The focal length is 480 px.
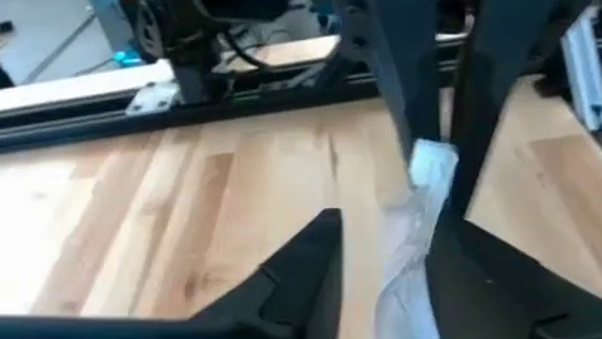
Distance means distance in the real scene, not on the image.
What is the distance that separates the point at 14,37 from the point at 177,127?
3589 millimetres

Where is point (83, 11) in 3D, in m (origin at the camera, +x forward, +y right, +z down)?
(3.686, -1.639, -1.201)

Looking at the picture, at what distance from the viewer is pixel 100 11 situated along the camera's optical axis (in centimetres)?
231.4

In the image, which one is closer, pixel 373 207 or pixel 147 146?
pixel 373 207

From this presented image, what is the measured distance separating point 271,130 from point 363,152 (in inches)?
4.30

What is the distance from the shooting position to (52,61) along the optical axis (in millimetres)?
2964

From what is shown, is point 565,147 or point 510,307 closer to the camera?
point 510,307

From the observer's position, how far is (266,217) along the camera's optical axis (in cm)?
40.0

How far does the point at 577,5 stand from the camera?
0.128 meters

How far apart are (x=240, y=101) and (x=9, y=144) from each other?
0.276 meters

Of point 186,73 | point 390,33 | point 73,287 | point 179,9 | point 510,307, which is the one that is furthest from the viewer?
point 186,73

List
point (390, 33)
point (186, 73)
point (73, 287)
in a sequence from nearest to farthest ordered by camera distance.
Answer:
point (390, 33) → point (73, 287) → point (186, 73)

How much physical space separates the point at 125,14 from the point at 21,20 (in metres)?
2.113

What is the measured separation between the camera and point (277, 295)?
2.62 inches

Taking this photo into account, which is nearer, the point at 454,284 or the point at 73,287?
the point at 454,284

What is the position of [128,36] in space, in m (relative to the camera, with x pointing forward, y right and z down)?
(2.345, -0.829, -0.643)

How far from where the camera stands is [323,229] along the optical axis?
0.092 m

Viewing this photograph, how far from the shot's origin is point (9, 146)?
572 millimetres

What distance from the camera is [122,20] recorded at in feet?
7.535

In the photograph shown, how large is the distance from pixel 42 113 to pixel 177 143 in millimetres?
208

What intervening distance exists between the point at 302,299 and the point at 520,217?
32.1 cm

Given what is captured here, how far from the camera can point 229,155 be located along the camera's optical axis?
481 mm

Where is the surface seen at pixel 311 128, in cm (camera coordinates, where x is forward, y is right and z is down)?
(49.0, 1.1, -4.2)
